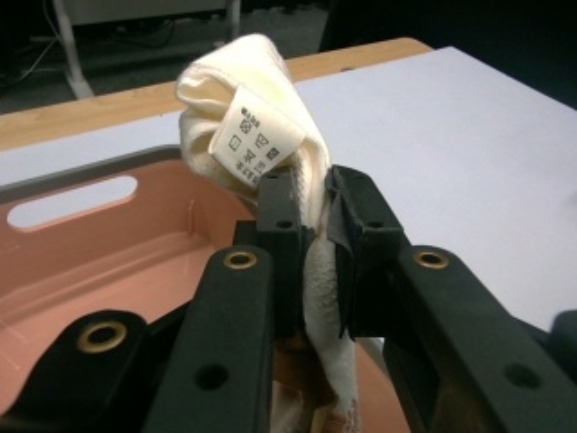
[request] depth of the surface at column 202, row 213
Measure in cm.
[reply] 32.3cm, roughly.
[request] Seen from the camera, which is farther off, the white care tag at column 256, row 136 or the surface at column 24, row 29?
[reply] Probably the surface at column 24, row 29.
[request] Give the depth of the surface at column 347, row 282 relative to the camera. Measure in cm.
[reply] 8.4cm or so.
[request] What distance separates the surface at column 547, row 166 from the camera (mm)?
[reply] Maybe 516mm.
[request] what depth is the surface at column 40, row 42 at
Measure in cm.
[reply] The depth is 189.6cm.
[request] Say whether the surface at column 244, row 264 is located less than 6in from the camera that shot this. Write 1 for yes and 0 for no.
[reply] 1
